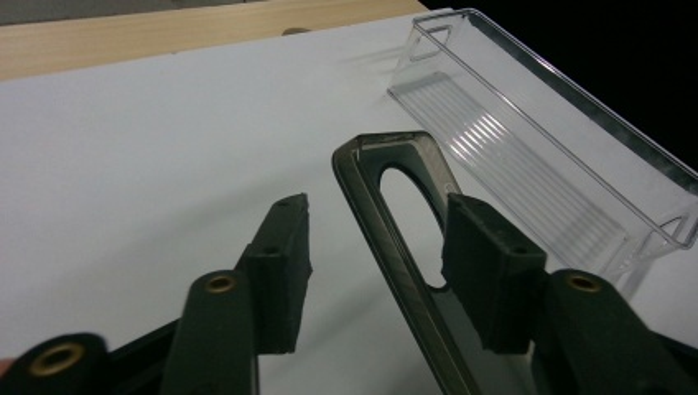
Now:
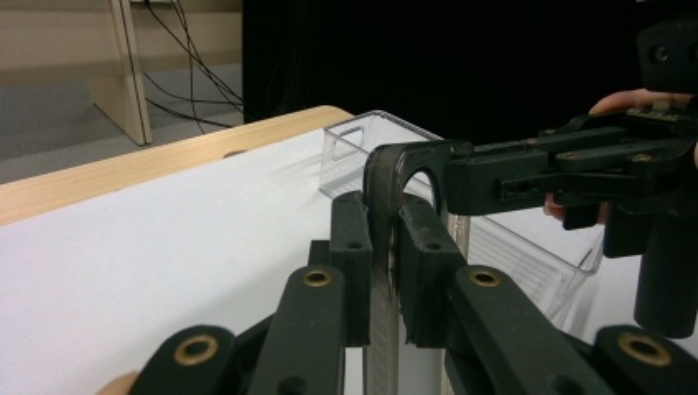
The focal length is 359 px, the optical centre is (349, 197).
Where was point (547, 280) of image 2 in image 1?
[609, 236]
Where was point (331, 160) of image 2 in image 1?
[409, 60]
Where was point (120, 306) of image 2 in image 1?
[184, 182]
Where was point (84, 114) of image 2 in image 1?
out of view
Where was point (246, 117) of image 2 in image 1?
out of view
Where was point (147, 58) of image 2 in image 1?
out of view
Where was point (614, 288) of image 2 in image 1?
[672, 257]
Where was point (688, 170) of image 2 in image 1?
out of view
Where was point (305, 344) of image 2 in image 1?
on the gripper
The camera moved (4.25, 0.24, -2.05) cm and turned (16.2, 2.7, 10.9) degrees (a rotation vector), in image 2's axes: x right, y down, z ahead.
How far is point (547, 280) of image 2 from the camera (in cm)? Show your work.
Match in image 1: (609, 236)
Lens distortion: small
Corrected for the turn = (609, 236) rotated by (-16.2, -2.7, -10.9) degrees = (609, 290)
Parallax in x = 609 - 547 = 62 px
Pixels from centre = 609 - 349 = 260 px
Depth = (focal length * move right - pixels from centre * move ahead) / parallax = (359 * 4.25 - 260 * (-2.05)) / 62 = (1525.75 - (-533)) / 62 = 2058.75 / 62 = 33.2 cm
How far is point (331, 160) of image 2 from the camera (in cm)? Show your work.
Match in image 1: (409, 60)
Lens distortion: small
Corrected for the turn = (409, 60) rotated by (-16.2, -2.7, -10.9) degrees = (373, 161)
Parallax in x = 373 - 331 = 42 px
Pixels from centre = 373 - 349 = 24 px
Depth = (focal length * move right - pixels from centre * move ahead) / parallax = (359 * 4.25 - 24 * (-2.05)) / 42 = (1525.75 - (-49.2)) / 42 = 1574.95 / 42 = 37.5 cm
